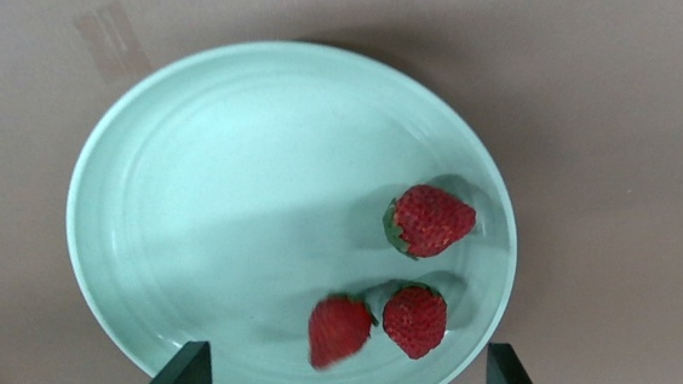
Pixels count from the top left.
In a straight line, how far is the plate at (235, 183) from the fingertips?
Options: 19.4 cm | 5.0 cm | 9.9 cm
Answer:
9.9 cm
side-to-side offset of the small red strawberry at (343, 319) from fingertips
Answer:
Left 0.8 cm.
How far is it, along the gripper's heading, from the fingertips to the small red strawberry at (343, 319)?
Options: 12.0 cm | 22.2 cm | 3.5 cm | 6.4 cm
Answer:
6.4 cm
